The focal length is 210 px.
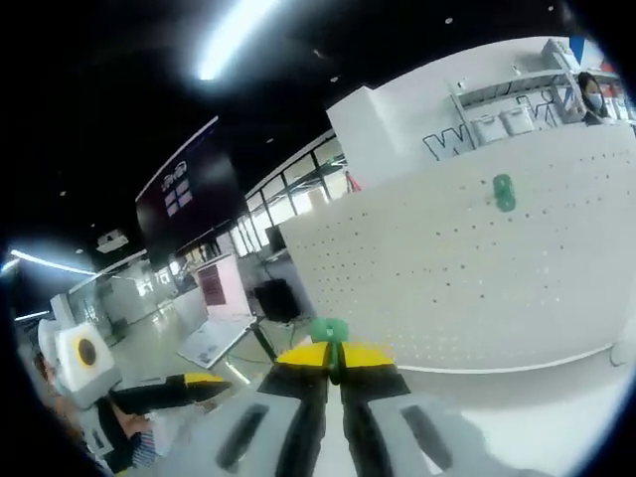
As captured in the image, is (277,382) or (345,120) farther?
(345,120)

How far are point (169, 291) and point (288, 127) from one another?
15.571 feet

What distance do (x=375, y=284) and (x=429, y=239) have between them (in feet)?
0.422

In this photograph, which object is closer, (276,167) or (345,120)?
(345,120)

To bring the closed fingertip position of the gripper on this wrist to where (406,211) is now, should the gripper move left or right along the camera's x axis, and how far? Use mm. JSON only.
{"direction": "right", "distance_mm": 91}

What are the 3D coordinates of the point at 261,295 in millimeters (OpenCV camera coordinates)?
(-936, 696, 2653)

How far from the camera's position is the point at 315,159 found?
4.109m

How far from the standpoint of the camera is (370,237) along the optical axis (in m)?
0.324

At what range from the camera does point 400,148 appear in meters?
2.447

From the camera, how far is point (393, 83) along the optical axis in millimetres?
2195

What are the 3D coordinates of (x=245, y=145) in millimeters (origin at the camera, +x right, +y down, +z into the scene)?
(-1479, -1691, 3130)

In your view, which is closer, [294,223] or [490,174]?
[490,174]

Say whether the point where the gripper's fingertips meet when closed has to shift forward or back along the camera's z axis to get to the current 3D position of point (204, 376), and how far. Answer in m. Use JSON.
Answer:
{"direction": "forward", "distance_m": 0.021}

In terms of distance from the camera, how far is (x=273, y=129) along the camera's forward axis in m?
2.953

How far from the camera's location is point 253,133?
2.843m

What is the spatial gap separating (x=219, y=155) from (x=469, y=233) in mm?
626

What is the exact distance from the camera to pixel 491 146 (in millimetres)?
173

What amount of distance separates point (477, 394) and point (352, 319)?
30.1cm

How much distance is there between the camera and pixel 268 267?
2.904m

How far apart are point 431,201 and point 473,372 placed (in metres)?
0.324

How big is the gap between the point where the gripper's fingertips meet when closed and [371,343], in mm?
332

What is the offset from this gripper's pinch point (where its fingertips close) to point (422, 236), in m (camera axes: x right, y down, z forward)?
(0.113, -0.066, 0.142)

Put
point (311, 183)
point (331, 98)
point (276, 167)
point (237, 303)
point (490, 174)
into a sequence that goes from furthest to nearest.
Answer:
point (276, 167)
point (311, 183)
point (331, 98)
point (237, 303)
point (490, 174)

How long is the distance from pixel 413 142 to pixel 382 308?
2679 mm

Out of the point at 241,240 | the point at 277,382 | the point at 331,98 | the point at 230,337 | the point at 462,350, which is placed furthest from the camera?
the point at 241,240

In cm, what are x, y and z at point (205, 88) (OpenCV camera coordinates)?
(-138.2, -169.0, 150.8)

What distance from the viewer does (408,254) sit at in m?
0.293
